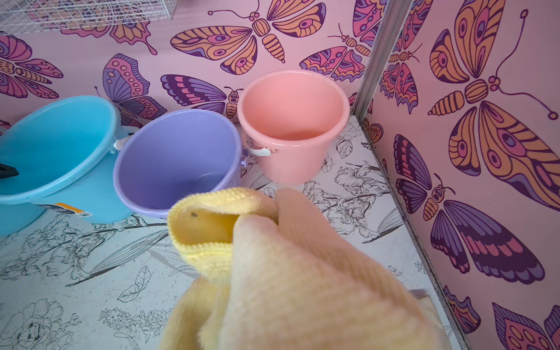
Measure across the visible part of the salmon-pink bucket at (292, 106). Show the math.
Physical size ≈ 19.8 cm
Edge pixels: (241, 94), (328, 145)
Apparent size = √((328 − 241)² + (145 − 94)²) = 101 px
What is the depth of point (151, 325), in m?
0.355
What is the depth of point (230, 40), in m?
0.459
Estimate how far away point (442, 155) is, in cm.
37.3
